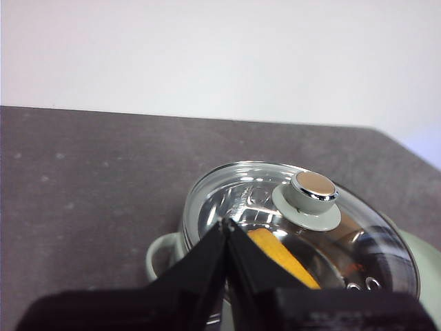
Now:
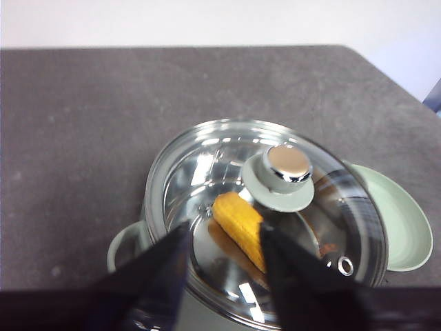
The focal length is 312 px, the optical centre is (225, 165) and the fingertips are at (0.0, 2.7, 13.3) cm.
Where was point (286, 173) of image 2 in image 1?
[314, 192]
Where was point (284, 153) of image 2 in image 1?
[312, 176]
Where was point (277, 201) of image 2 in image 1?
[305, 219]
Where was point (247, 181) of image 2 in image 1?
[277, 204]
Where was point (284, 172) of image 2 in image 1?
[311, 191]
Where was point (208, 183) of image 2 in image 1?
[241, 223]
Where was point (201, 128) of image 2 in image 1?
[235, 166]
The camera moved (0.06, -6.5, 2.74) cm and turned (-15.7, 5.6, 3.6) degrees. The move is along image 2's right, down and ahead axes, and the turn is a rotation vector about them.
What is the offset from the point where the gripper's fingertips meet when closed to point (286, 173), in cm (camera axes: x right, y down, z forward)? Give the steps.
Same point in image 1: (314, 192)
Lens distortion: small
Corrected for the turn = (314, 192) rotated by (15.7, -5.6, -3.6) degrees = (282, 101)
Parallax in y = 101 - 173 = -72 px
Pixels from centre = 101 - 165 = -64 px
Depth = (focal length * move down - pixels from centre * move ahead) / parallax = (312 * (-6.5) - (-64) * 2.74) / (-72) = (-2028 - (-175.36)) / (-72) = -1852.64 / (-72) = 25.7 cm
Right of the camera = (x - centre x) * depth / focal length = (286 - 225) * 25.7 / 312 = 5.0 cm
Down from the camera = (y - centre y) * depth / focal length = (173 - 165) * 25.7 / 312 = 0.7 cm
Offset = (right, down, depth) - fingertips = (5.0, 0.7, 25.7) - (0.0, 2.7, 13.3) = (5.0, -2.0, 12.4) cm
If I closed now, would that point be between the fingertips? no
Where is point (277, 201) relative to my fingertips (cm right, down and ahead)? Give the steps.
Same point in image 1: (305, 219)
Lens distortion: small
Corrected for the turn = (305, 219) rotated by (15.7, -5.6, -3.6) degrees = (273, 129)
Parallax in y = 129 - 201 = -72 px
Pixels from centre = 129 - 165 = -36 px
Depth = (focal length * move down - pixels from centre * move ahead) / parallax = (312 * (-6.5) - (-36) * 2.74) / (-72) = (-2028 - (-98.64)) / (-72) = -1929.36 / (-72) = 26.8 cm
Right of the camera = (x - centre x) * depth / focal length = (277 - 225) * 26.8 / 312 = 4.5 cm
Down from the camera = (y - centre y) * depth / focal length = (201 - 165) * 26.8 / 312 = 3.1 cm
Offset = (right, down, depth) - fingertips = (4.5, 3.1, 26.8) - (0.0, 2.7, 13.3) = (4.5, 0.4, 13.5) cm
If I closed now, would that point be between the fingertips? no
